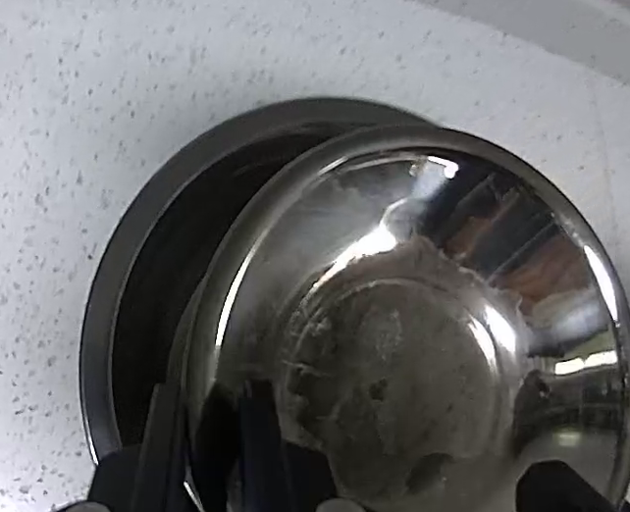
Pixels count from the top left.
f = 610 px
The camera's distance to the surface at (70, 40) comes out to 8.9 in.
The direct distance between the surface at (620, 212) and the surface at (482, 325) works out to 8.7 in.
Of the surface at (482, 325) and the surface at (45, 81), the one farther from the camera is the surface at (45, 81).
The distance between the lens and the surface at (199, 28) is 9.8 in.
